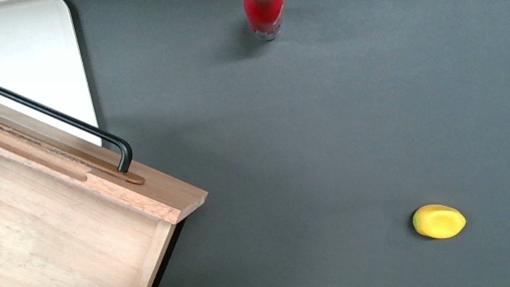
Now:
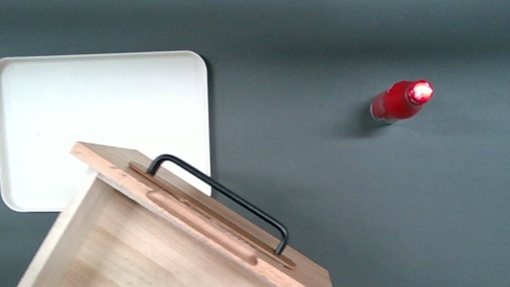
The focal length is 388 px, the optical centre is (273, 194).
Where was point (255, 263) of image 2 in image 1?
[85, 179]
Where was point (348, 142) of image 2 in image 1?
[232, 66]
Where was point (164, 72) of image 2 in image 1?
[26, 19]
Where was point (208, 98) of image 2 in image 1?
[79, 41]
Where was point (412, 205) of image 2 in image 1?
[309, 121]
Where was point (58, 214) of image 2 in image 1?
out of view
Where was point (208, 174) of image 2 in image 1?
[95, 121]
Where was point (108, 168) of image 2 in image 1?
out of view
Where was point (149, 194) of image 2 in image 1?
out of view
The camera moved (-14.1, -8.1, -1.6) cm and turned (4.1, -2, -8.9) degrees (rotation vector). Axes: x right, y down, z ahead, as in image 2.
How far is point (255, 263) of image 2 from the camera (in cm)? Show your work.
In image 1: (85, 179)
Lens distortion: small
Without the rotation = (85, 179) rotated by (-4.1, 2, 8.9) degrees = (104, 179)
Disparity in x = 104 - 255 = -151 px
Pixels from centre = 104 - 273 = -169 px
Depth = (focal length * move right - pixels from centre * move ahead) / disparity = (388 * (-14.1) - (-169) * (-1.6)) / (-151) = (-5470.8 - 270.4) / (-151) = -5741.2 / (-151) = 38.0 cm
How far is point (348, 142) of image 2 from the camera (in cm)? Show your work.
In image 1: (232, 66)
Lens distortion: small
Without the rotation = (232, 66) rotated by (-4.1, 2, 8.9) degrees = (264, 93)
Disparity in x = 264 - 348 = -84 px
Pixels from centre = 264 - 273 = -9 px
Depth = (focal length * move right - pixels from centre * move ahead) / disparity = (388 * (-14.1) - (-9) * (-1.6)) / (-84) = (-5470.8 - 14.4) / (-84) = -5485.2 / (-84) = 65.3 cm
